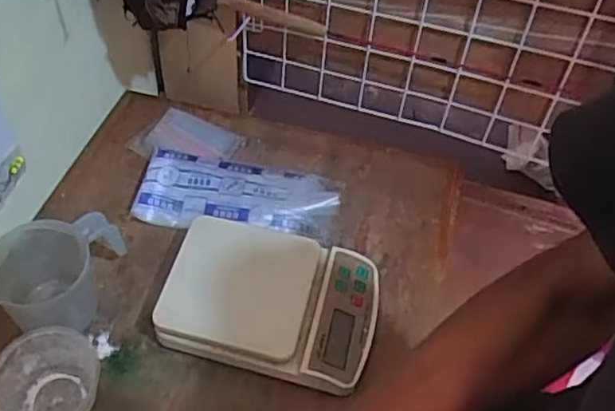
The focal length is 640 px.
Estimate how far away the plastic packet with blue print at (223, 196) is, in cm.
78.2
